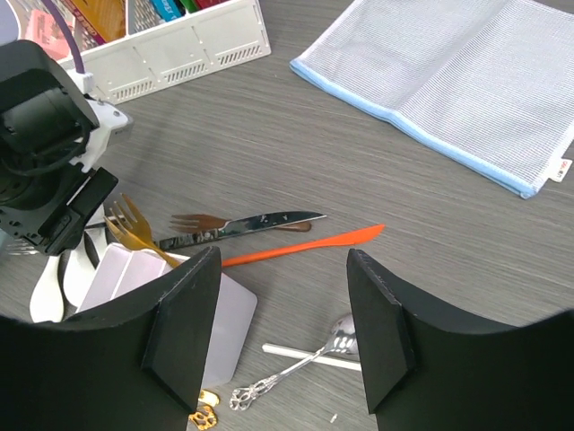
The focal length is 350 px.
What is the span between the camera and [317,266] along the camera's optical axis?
0.36 m

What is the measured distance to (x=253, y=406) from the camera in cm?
32.7

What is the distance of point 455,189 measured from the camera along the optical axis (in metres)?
0.36

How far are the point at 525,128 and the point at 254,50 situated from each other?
34.3cm

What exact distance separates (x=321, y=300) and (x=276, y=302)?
4.6 centimetres

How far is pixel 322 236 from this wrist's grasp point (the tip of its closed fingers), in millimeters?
228

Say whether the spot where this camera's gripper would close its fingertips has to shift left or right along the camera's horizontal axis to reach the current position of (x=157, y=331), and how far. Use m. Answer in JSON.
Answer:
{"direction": "left", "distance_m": 0.027}

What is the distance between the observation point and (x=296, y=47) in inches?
18.96

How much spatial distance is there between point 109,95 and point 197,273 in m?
0.48

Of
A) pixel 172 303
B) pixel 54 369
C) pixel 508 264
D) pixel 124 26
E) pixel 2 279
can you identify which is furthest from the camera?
pixel 124 26

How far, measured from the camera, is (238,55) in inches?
18.77

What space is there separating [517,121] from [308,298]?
0.957 feet

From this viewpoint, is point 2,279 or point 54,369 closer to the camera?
point 54,369

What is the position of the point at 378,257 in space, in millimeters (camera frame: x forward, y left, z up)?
(354, -90, -42)

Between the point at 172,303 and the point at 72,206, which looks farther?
the point at 72,206

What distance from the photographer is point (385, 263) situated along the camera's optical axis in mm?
350

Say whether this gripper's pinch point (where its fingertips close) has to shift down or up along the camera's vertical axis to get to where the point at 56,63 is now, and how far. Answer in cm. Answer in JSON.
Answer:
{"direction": "up", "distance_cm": 12.4}

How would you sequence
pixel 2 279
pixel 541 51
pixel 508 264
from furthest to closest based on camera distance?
pixel 2 279 → pixel 541 51 → pixel 508 264

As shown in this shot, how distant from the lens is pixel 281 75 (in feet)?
1.53

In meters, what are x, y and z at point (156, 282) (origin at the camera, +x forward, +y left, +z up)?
(0.105, 0.039, -0.020)

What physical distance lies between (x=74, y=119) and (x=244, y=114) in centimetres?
23.5

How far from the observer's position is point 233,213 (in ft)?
1.33

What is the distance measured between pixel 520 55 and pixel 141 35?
450mm

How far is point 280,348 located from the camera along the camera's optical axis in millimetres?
338

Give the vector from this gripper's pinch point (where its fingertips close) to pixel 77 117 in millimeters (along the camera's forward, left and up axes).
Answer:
(101, 149, 88)

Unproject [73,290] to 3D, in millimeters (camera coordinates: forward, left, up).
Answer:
(401, 247, -87)

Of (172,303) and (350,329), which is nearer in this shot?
(172,303)
